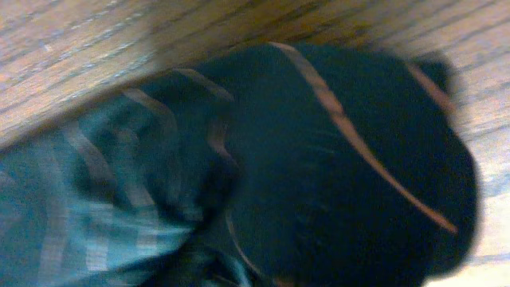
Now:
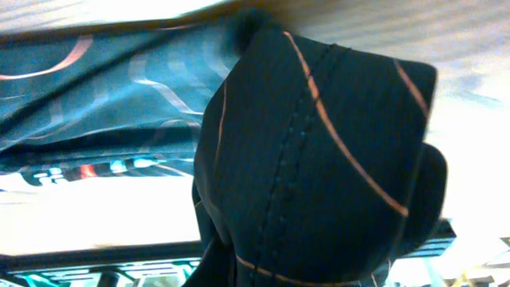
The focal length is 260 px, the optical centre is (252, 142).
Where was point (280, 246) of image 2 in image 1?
on the gripper
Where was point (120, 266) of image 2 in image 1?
out of view
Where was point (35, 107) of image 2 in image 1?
out of view
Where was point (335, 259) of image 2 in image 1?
on the gripper
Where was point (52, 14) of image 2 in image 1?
out of view
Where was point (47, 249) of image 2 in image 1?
out of view
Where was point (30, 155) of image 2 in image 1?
out of view
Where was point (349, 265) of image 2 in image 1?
on the gripper
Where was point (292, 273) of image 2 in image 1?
on the gripper
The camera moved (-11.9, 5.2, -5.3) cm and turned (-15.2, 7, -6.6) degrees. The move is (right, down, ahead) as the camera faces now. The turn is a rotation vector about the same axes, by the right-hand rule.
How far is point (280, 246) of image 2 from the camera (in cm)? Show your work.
Same point in image 1: it moves with the camera, so can't triangulate
Estimated depth ≈ 5.6 cm
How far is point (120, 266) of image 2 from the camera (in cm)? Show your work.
Same point in image 1: out of view, so can't triangulate
Estimated depth ≈ 35.3 cm
